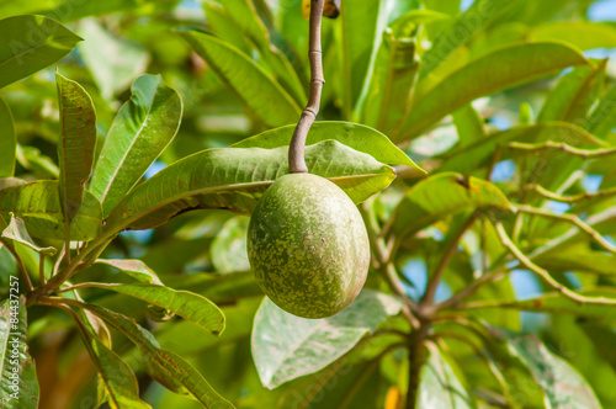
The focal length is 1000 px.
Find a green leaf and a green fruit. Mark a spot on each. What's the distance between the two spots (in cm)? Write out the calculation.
Green leaf: at (240, 181), depth: about 55.4 cm
Green fruit: at (308, 245), depth: about 50.8 cm
Offset in the image plane: about 5.0 cm
Depth offset = 55.4 - 50.8 = 4.6 cm
Total distance = sqrt(offset in the image plane^2 + depth offset^2) = sqrt(5.0^2 + 4.6^2) = 6.8 cm
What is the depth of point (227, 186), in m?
0.554
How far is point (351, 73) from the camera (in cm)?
77.2
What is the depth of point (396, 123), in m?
0.762
